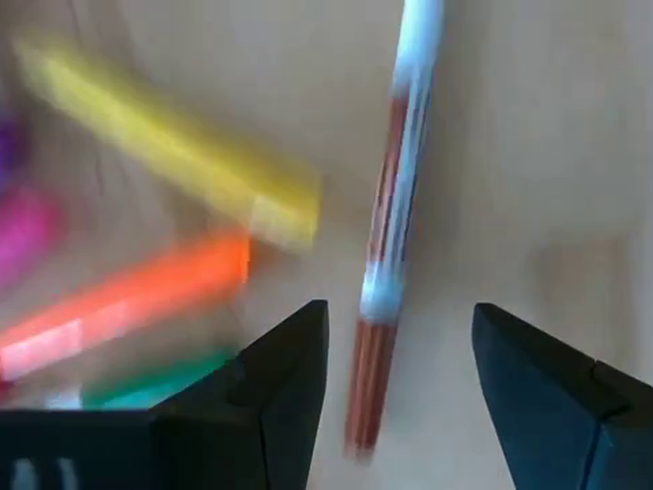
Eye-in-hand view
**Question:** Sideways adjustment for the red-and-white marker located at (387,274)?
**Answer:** Left: 0.5 centimeters

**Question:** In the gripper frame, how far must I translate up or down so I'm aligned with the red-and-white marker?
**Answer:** Up: 0.8 centimeters

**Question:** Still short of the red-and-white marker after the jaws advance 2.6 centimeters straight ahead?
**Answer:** Nope

